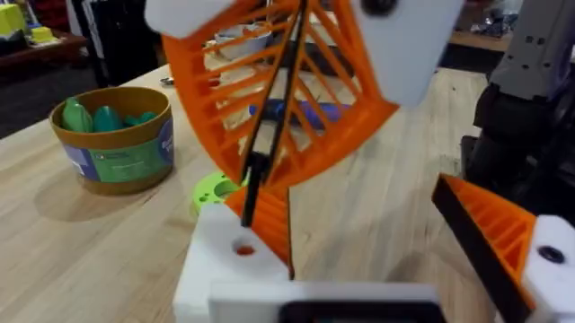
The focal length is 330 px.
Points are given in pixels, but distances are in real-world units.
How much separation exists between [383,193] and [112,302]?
1.108 feet

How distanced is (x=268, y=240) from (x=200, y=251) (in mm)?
41

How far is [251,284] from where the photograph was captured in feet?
0.279

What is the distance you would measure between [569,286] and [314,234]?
26.9 centimetres

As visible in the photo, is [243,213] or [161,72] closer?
[243,213]

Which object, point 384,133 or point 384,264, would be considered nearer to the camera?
point 384,264

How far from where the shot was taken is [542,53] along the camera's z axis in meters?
0.348

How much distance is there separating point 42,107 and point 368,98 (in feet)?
10.386

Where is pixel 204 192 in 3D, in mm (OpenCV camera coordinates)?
(-100, 34, 405)

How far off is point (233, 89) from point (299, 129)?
17.88 inches

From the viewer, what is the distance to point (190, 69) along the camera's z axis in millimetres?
126

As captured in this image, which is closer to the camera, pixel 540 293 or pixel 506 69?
pixel 540 293

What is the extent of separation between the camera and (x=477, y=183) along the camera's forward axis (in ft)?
1.453

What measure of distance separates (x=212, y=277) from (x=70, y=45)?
1604mm

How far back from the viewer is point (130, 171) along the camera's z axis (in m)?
0.403

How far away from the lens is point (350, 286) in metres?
0.085

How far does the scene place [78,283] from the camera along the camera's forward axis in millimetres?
320

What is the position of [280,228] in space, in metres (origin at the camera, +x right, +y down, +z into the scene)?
(-0.002, 0.035, 0.178)

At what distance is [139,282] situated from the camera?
32.3cm

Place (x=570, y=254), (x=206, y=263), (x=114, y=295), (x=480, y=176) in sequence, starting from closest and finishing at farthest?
(x=206, y=263)
(x=570, y=254)
(x=114, y=295)
(x=480, y=176)

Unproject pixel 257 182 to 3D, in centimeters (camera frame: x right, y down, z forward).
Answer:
(-1.3, 0.8, 15.6)

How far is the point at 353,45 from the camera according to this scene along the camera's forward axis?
4.66 inches

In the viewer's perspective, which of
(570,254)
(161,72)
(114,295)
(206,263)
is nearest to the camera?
(206,263)
